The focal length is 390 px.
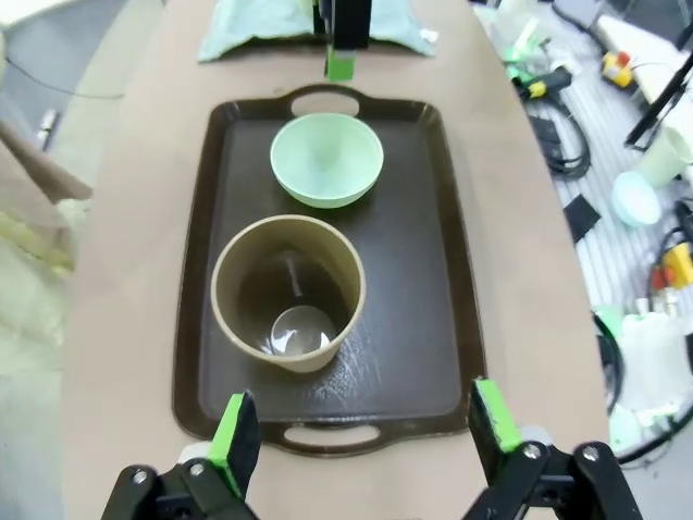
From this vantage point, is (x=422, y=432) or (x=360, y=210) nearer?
(x=422, y=432)

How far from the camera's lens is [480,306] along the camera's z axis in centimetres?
36.7

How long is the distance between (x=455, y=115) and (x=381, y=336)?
0.320 metres

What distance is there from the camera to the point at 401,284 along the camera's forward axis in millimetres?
395

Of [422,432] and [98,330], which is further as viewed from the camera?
[98,330]

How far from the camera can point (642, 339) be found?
1.497 ft

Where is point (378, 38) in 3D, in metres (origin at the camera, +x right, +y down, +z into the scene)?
(0.047, -0.329, 0.524)

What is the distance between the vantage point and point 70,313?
1.185 ft

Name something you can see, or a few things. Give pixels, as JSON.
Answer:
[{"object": "tan cup", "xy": [287, 294]}]

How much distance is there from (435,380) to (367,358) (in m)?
0.069

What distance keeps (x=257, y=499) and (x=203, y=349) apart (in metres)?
0.151

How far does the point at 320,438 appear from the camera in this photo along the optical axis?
1.054ft

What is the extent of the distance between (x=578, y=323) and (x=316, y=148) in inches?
13.91

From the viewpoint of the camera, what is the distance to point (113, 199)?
421 millimetres

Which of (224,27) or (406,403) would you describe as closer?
(406,403)

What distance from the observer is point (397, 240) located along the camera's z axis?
0.415 m

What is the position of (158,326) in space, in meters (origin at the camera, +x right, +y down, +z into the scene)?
(-0.190, 0.067, 0.365)

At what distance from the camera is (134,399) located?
33.3 centimetres
